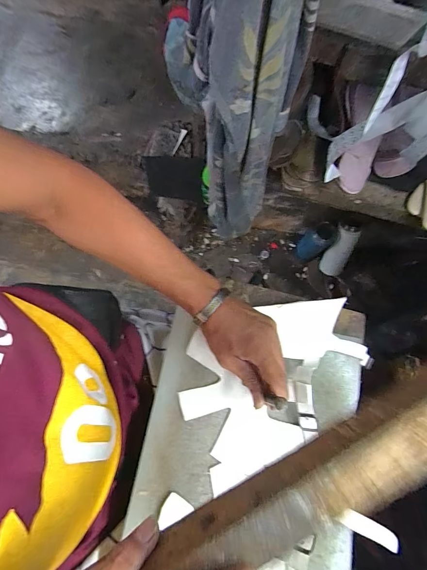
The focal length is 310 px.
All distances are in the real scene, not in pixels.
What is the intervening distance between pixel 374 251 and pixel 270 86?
0.86m

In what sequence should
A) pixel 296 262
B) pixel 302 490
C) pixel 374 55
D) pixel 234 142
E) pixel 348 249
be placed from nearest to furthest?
pixel 302 490, pixel 374 55, pixel 234 142, pixel 348 249, pixel 296 262

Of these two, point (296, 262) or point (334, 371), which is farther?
point (296, 262)

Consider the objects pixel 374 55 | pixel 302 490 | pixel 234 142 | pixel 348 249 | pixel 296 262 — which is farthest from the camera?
pixel 296 262

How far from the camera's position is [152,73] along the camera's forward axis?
1.08 m

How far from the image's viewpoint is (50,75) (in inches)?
43.39

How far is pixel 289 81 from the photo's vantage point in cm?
35.5

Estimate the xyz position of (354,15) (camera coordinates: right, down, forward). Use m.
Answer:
(0.131, -0.250, 0.285)

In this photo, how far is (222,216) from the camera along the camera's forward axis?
60.3 cm

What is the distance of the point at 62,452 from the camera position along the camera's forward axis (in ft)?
0.93

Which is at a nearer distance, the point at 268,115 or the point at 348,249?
the point at 268,115

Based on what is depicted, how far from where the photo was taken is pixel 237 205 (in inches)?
21.90

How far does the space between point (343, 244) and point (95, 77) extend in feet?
3.50

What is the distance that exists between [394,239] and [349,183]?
0.66 metres

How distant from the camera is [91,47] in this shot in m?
1.18

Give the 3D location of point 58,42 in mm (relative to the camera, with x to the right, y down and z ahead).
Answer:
(-592, -926, 1176)

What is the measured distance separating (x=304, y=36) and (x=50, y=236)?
104.9 centimetres

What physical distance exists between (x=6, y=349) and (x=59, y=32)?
1448 mm

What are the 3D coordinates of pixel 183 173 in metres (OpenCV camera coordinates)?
(-0.084, -0.308, 0.846)

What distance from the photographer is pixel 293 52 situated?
32.5 cm

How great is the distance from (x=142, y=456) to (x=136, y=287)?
0.71 meters

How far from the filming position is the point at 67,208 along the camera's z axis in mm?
330
